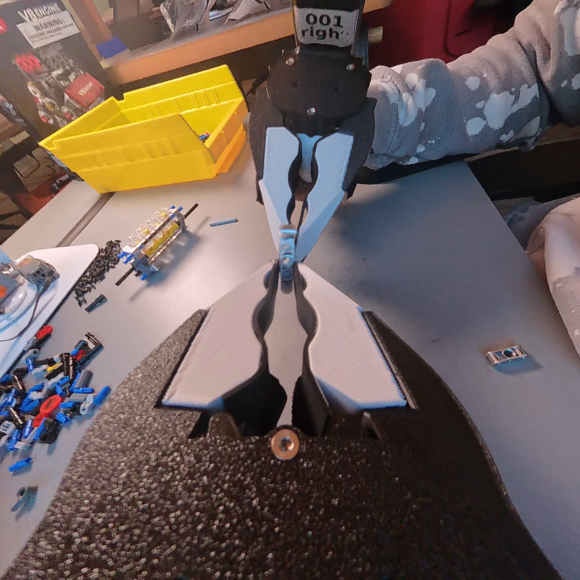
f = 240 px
How much distance separates the camera from the spot at pixel [54, 353]?
Answer: The spot at pixel [54, 353] has a depth from the camera of 0.258 m.
Tell me the distance from the camera to the spot at pixel [327, 409].
Answer: From the lens, the spot at pixel [327, 409] is about 0.071 m away.
How far is the spot at pixel [50, 494] from me, looking through this camera?
Answer: The estimated depth of the spot at pixel [50, 494] from the camera is 0.177 m.
Who's farther from the camera here, the spot at pixel [26, 399] or the spot at pixel [185, 387]?
Answer: Comparing the spot at pixel [185, 387] and the spot at pixel [26, 399], the more distant object is the spot at pixel [26, 399].
How far away does the spot at pixel [117, 159] sit from the point where this was shot?
Answer: The scene depth at the spot at pixel [117, 159] is 0.409 m.
